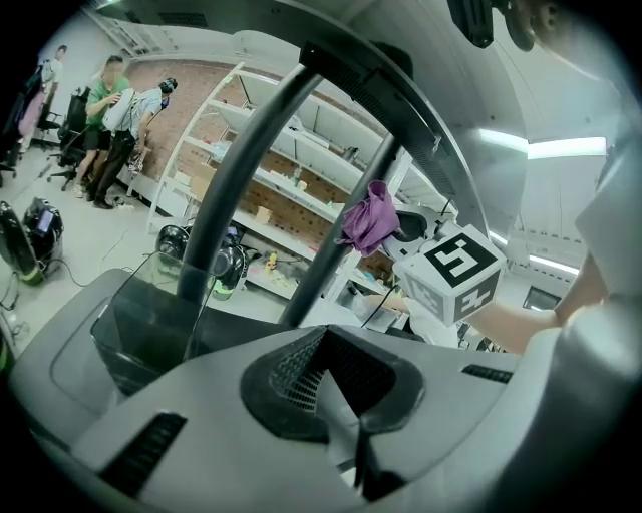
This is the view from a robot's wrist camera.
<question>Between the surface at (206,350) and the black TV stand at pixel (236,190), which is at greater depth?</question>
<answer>the black TV stand at pixel (236,190)</answer>
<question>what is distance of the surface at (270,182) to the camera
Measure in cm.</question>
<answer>149.3 centimetres</answer>
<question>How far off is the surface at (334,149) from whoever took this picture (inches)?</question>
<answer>66.6 inches</answer>
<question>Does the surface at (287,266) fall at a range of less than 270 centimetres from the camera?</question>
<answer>yes</answer>
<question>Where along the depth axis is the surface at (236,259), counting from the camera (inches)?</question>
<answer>41.5 inches</answer>
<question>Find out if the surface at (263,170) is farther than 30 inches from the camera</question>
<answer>yes</answer>
